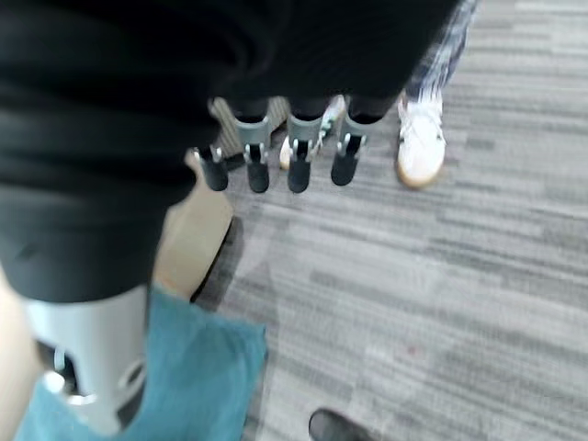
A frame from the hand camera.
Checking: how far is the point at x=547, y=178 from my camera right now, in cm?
58.1cm

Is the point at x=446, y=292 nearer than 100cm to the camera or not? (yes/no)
yes

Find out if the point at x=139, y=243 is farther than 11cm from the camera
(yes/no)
no

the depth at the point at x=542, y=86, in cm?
67.2cm

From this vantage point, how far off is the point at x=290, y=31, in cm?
6.2cm

